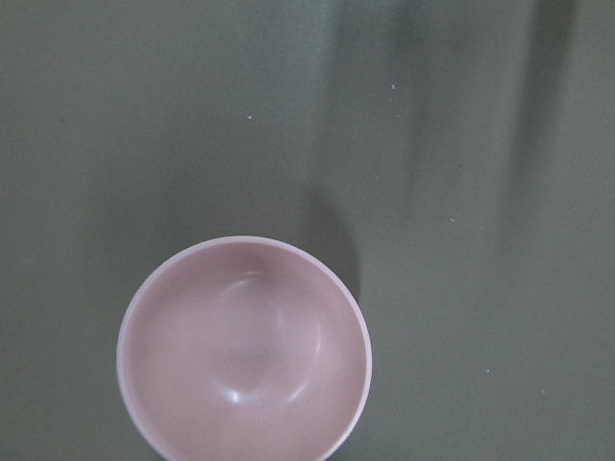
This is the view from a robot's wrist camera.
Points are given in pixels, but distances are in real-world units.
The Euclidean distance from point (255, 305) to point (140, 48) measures 17.5 cm.
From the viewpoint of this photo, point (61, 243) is 28.4 cm away.
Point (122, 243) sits 28.4 cm from the camera.
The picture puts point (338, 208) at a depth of 28.1 cm.
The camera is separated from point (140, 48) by 27.4 cm.
